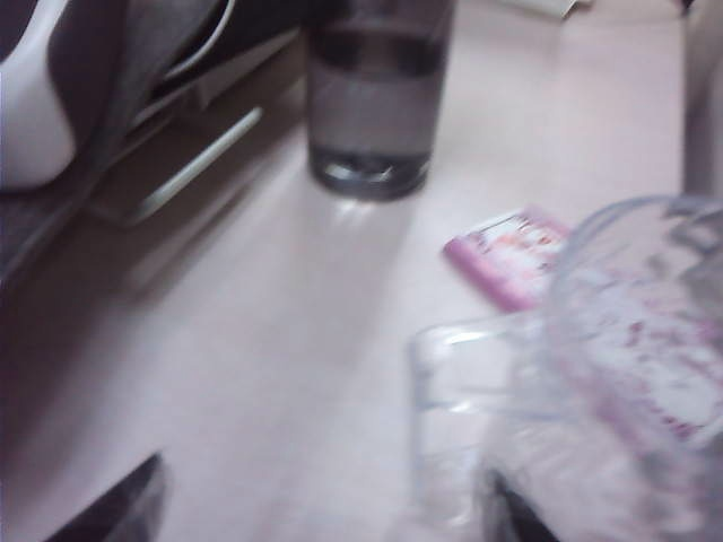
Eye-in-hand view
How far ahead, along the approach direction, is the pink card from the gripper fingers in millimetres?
149 millimetres
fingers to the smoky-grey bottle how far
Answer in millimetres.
185 millimetres
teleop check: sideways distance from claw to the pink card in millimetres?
Right: 72 millimetres
